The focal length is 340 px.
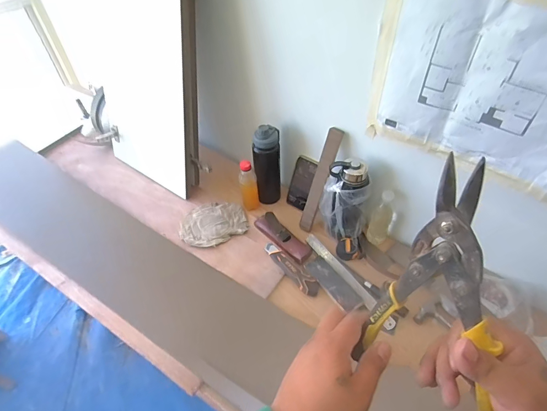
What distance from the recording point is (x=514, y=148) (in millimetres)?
597

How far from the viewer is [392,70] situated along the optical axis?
665mm

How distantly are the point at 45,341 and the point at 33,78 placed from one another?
3.829ft

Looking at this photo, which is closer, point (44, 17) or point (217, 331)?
point (217, 331)

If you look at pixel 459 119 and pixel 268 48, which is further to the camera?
pixel 268 48

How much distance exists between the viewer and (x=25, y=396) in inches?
52.83

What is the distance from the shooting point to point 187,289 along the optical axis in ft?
2.981

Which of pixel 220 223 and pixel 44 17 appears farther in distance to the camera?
pixel 44 17

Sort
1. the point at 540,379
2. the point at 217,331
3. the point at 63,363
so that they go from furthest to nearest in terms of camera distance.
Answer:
the point at 63,363 → the point at 217,331 → the point at 540,379

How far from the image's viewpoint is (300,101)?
0.925 meters

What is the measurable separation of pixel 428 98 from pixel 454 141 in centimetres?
10.8

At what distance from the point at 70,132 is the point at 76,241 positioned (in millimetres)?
492

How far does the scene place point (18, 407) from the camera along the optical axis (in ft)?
4.325

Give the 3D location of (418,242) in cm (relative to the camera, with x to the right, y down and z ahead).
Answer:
(12.7, 3.3, 28.7)

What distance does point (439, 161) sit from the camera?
73.3 centimetres

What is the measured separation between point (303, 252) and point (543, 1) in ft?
2.334

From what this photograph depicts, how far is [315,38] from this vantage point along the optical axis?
80.0 centimetres

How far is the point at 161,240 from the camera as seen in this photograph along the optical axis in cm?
99.4

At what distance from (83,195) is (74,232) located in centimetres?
14.5

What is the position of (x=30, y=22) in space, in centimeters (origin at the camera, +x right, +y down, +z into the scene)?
(-103.6, -78.6, 158.5)

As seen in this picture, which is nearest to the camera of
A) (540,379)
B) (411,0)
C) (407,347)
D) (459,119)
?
(540,379)

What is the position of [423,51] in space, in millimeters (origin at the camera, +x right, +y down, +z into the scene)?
(277, -283, 603)

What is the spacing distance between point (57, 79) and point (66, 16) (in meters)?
0.315
